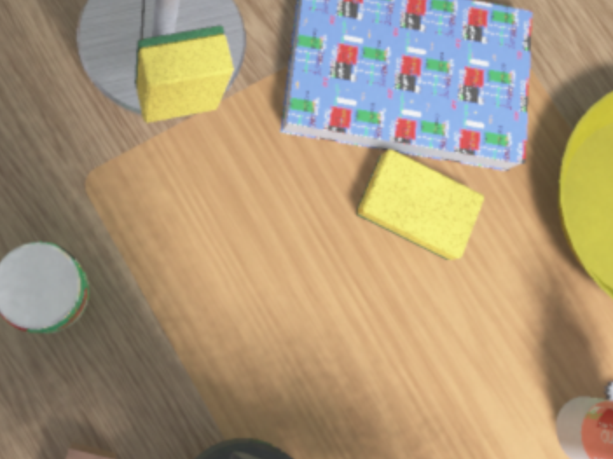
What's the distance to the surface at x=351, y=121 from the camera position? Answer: Approx. 703 mm.
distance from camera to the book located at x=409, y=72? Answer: Approx. 723 mm.
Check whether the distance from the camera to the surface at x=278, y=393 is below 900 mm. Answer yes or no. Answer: Yes.
